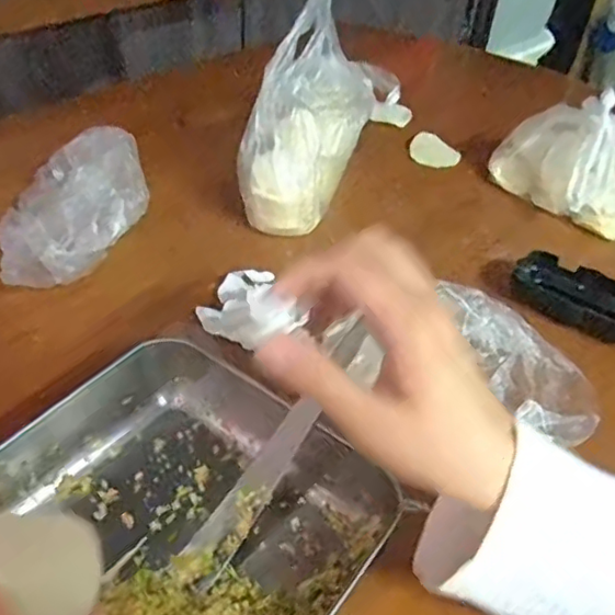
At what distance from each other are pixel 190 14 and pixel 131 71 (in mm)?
122

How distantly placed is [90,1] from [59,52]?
9.3cm

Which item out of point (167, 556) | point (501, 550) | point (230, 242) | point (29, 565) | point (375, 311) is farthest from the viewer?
point (230, 242)

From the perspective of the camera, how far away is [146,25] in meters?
0.88

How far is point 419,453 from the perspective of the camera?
0.28m

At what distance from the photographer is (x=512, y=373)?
18.61 inches

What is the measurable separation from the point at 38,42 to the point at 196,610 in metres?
0.71

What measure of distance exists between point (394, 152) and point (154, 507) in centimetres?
46.4

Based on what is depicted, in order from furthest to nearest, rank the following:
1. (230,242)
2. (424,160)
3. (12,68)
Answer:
(12,68), (424,160), (230,242)

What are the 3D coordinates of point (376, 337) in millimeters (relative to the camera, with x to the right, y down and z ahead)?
(30, 13, 280)

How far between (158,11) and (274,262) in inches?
20.05

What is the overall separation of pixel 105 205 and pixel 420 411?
318mm

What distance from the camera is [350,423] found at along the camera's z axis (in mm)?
281

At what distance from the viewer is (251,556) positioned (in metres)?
0.36

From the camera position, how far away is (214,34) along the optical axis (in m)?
0.94

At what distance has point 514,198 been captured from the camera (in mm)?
657

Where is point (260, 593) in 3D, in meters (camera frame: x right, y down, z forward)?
(-0.025, 0.151, 0.336)

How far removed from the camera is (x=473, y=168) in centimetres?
69.1

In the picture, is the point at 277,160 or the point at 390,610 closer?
the point at 390,610

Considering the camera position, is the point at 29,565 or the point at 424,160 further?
the point at 424,160

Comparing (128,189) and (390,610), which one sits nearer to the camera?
(390,610)

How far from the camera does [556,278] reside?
0.54 meters

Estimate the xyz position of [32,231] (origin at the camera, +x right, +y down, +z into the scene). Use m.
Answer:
(-0.207, -0.057, 0.491)
